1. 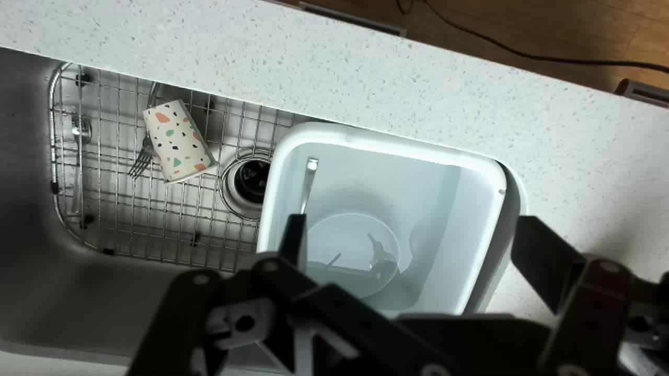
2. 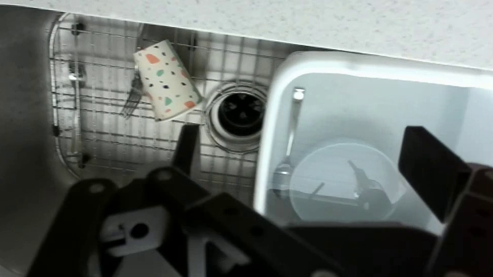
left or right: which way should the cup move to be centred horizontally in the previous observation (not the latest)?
Right
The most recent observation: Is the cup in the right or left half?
Left
